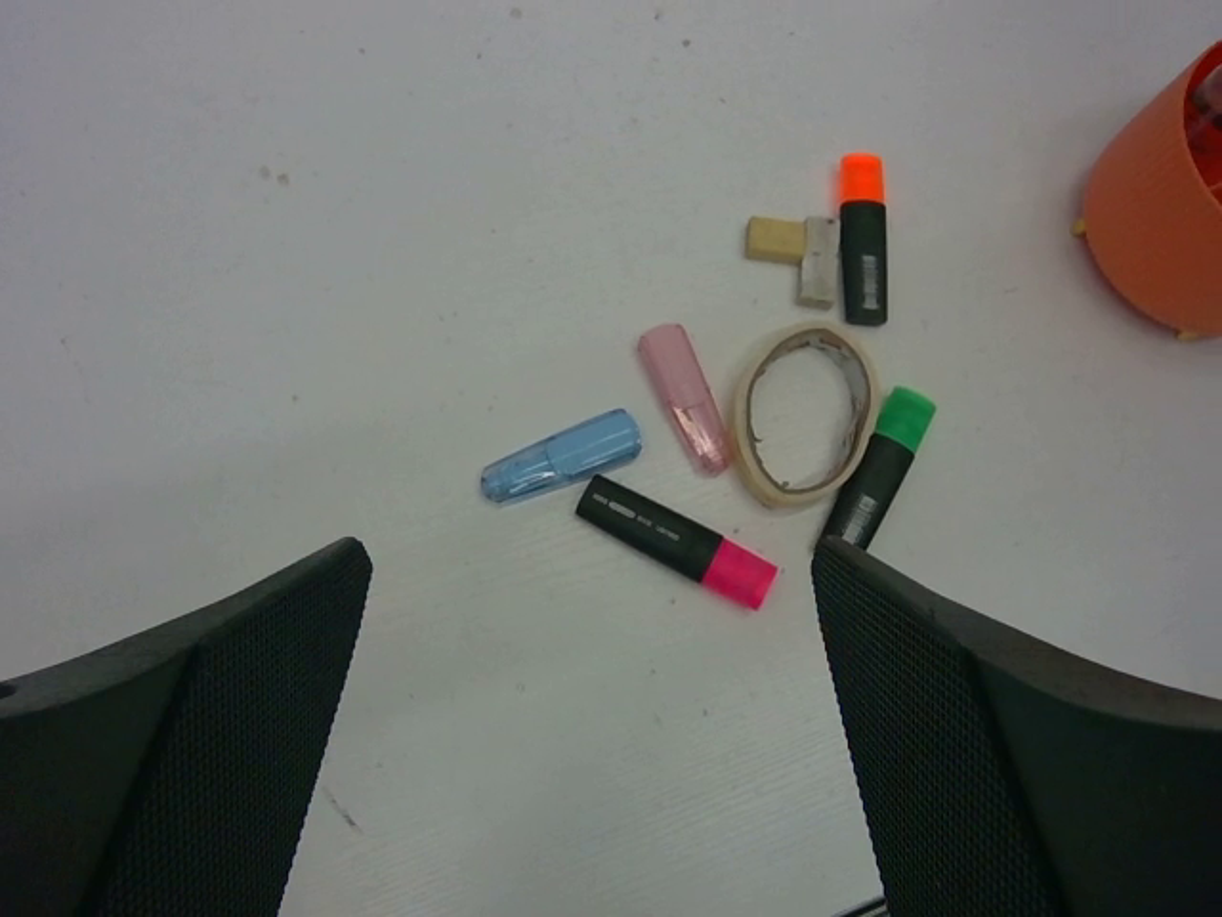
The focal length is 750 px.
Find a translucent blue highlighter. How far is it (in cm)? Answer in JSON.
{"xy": [604, 440], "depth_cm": 38.4}
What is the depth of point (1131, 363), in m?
0.44
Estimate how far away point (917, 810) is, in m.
0.10
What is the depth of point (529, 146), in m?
0.44
